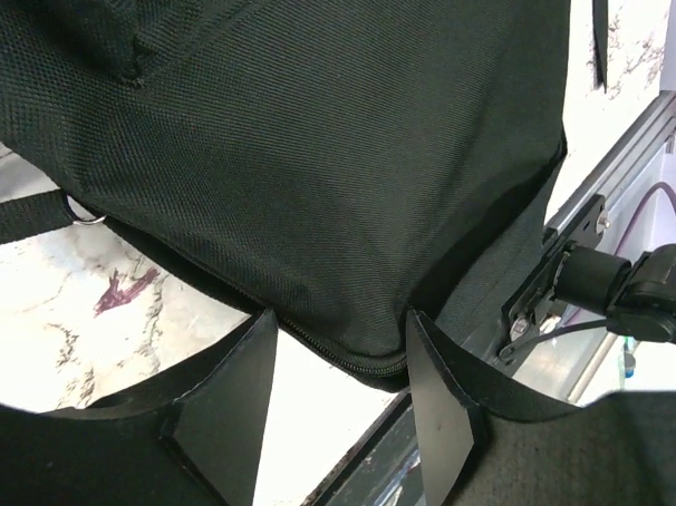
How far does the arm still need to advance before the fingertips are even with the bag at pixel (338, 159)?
Approximately 5.9 centimetres
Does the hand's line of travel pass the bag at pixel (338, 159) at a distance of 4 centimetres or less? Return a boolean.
True
